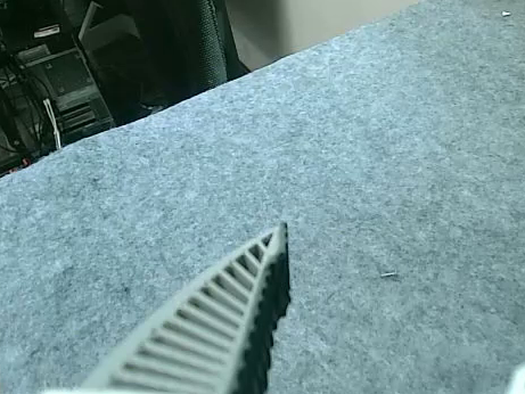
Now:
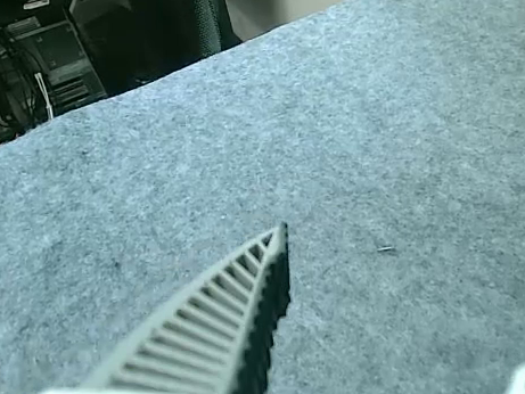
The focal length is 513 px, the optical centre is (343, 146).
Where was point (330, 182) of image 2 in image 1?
[335, 209]
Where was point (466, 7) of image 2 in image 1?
[465, 38]
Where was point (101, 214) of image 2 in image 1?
[112, 240]
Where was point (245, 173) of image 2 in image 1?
[251, 200]
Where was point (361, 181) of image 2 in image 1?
[364, 208]
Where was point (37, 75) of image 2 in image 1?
[45, 101]
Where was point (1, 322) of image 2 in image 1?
[13, 346]
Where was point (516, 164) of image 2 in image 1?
[515, 192]
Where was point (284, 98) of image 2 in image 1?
[289, 127]
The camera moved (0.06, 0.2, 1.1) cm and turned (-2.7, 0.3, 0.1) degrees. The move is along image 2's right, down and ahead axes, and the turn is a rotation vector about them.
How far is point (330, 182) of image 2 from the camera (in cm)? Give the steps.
Match in image 1: (335, 209)
Lens distortion: small
Corrected for the turn = (335, 209) rotated by (2.7, -0.3, -0.1) degrees = (332, 185)
Shift in y = 185 - 182 = 3 px, too small to triangulate
Depth by eye ≈ 34.3 cm
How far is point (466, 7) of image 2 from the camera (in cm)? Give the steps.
Match in image 1: (465, 38)
Lens distortion: small
Corrected for the turn = (465, 38) rotated by (2.7, -0.3, -0.1) degrees = (463, 12)
Shift in y = 12 - 7 = 5 px, too small to triangulate
Depth by eye ≈ 47.5 cm
